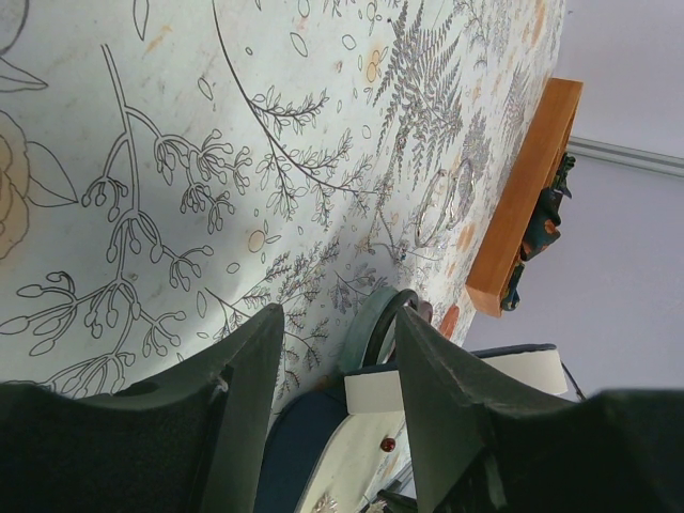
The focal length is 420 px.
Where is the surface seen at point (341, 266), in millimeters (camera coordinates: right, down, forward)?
(-2, 2, 226)

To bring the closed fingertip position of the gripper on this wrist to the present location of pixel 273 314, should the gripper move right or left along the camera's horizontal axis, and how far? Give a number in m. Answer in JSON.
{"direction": "left", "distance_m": 0.019}

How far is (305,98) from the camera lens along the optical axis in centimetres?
15.1

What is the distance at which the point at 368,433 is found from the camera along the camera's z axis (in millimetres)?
262

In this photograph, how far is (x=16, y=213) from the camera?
0.085 meters

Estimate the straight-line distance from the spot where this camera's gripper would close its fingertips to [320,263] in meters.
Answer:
0.058

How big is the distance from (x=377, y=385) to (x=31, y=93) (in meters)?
0.176

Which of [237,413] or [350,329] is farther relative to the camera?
[350,329]

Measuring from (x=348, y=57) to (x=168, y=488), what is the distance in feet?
0.520

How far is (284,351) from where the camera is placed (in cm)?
20.5

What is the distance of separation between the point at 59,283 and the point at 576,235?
94.8 centimetres

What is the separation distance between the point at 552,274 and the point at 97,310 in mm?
905

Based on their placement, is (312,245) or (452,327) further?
(452,327)

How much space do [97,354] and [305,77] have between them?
11.1 cm

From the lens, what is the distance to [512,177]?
0.612 m

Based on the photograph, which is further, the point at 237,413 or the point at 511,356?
the point at 511,356

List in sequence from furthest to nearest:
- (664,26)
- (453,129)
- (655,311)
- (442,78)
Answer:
(655,311) → (664,26) → (453,129) → (442,78)

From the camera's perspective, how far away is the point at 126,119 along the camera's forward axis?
0.320 ft

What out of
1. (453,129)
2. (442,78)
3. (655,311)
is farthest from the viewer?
(655,311)

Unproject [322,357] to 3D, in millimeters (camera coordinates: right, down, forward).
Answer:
(-13, 57, 247)

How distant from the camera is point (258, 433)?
0.110 m

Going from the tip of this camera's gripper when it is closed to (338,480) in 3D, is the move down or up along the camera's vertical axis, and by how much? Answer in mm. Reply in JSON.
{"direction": "down", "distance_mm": 109}

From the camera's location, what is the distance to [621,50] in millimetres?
610

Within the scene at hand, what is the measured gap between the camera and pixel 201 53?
10.9 cm

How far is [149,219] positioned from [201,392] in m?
0.060

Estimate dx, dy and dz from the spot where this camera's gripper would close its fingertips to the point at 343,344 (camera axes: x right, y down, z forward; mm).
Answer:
(3, 35, 119)

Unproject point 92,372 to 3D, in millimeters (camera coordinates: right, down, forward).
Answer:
(-70, 30, 114)
